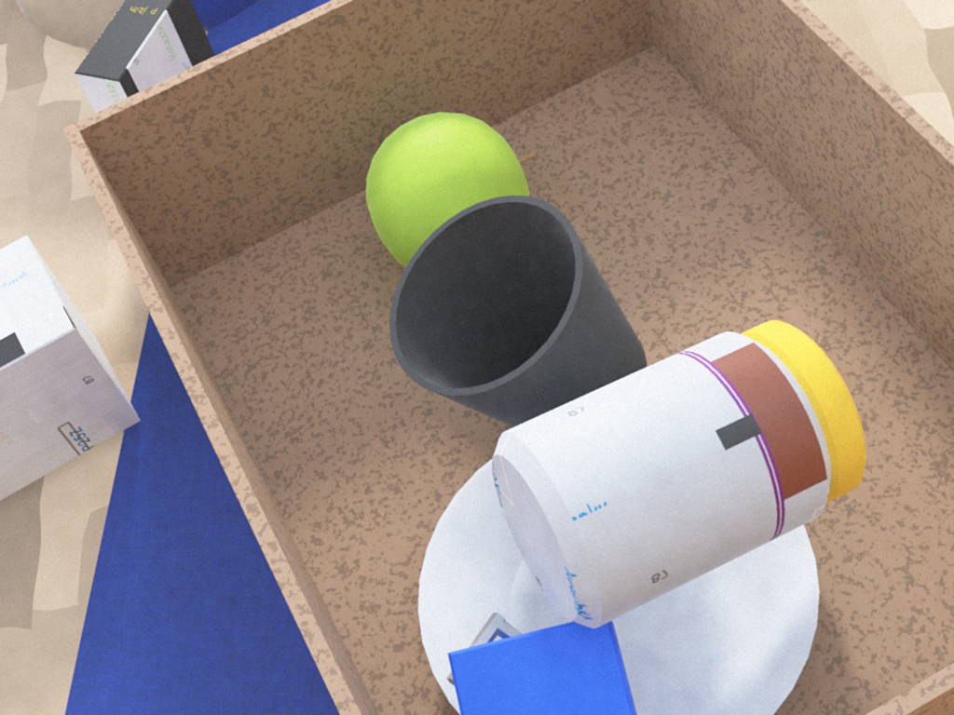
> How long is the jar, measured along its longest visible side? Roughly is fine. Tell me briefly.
It comes to about 13 cm.
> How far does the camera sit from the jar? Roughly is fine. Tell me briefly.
Maybe 46 cm.
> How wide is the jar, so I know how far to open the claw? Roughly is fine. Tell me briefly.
About 7 cm.
